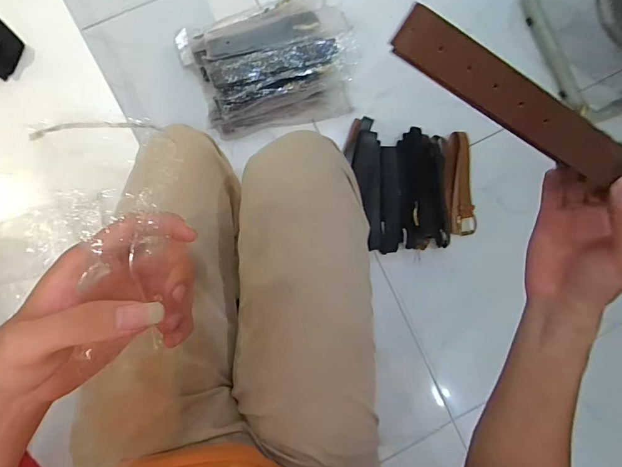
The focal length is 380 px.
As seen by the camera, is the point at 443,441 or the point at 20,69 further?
the point at 443,441

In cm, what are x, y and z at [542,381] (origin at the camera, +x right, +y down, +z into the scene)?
(21.8, 13.7, 37.2)

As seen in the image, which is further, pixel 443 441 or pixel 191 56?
pixel 443 441

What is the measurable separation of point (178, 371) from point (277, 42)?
638mm

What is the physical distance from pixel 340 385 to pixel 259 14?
2.490ft

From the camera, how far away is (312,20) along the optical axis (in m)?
0.767

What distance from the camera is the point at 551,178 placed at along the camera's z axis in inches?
13.93

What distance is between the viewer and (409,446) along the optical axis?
36.90 inches

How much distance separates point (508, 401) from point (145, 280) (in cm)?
35.5

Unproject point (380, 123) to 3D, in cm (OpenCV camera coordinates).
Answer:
(16.3, -26.3, 88.2)

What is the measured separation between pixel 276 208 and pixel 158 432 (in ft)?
0.920

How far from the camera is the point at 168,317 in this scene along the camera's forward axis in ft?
0.804

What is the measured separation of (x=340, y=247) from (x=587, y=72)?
106.3 centimetres

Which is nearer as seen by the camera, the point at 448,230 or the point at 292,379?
the point at 292,379

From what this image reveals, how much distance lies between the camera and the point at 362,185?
85.4 centimetres

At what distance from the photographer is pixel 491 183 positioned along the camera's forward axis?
91.2 centimetres

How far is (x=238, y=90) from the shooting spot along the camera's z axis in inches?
30.19

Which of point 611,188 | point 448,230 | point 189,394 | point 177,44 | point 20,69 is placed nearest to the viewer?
point 611,188

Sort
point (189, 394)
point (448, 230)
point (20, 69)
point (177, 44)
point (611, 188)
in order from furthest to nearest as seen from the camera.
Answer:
point (448, 230) → point (177, 44) → point (20, 69) → point (189, 394) → point (611, 188)

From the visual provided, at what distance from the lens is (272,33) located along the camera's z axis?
0.749 metres

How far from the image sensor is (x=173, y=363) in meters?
0.433

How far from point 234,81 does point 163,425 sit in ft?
2.029

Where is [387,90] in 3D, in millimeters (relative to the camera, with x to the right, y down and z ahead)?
(176, -334, 859)
